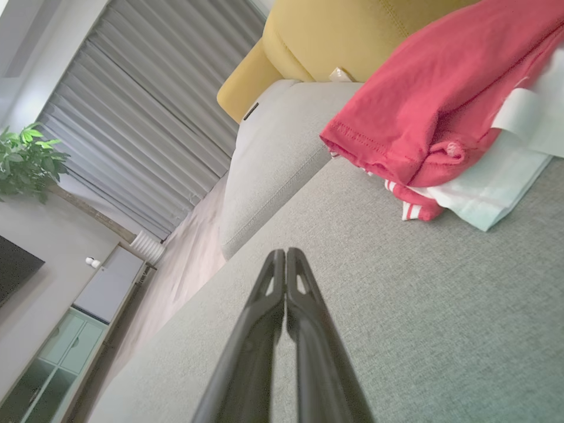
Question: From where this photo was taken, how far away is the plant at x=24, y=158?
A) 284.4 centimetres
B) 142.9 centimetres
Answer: A

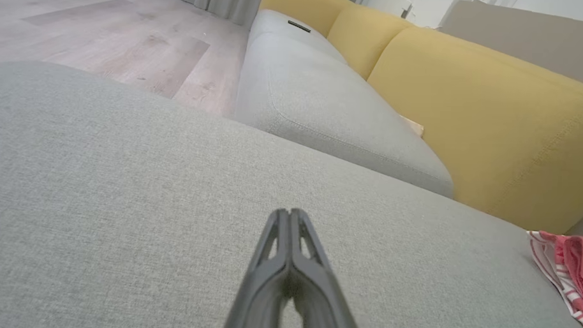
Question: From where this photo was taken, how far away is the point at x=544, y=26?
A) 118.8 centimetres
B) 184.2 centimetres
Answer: A

